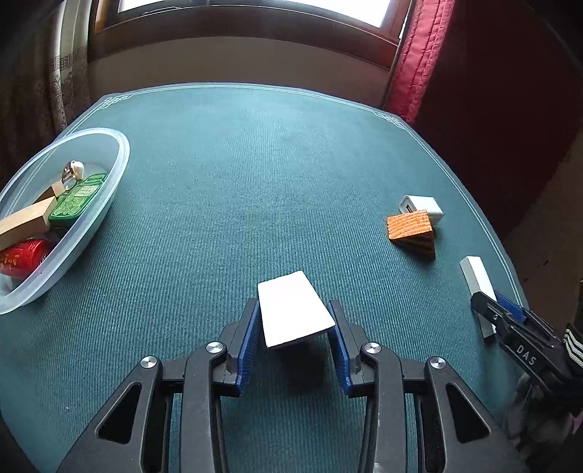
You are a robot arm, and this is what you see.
Q: If a crop mistakenly cut the similar white block at <411, 202> out of the photo, which half was removed, left or right?
A: right
Q: If the true camera distance of the short white foam block at <294, 312> were mistakenly recorded as the distance of the similar white block at <411, 202>, would the recorded value for the similar white block at <411, 202> be too high or too low?
A: too low
Q: Suppose a pointer is wrongly resting on the short white foam block at <294, 312> instead of the similar white block at <411, 202>. To fix it, should it slide left or right in the picture?
A: right
Q: Calling sorted(objects, key=lambda o: o.y) on pixel coordinates with y pointing down, which is last, the short white foam block at <294, 312> or the similar white block at <411, 202>?
A: the short white foam block
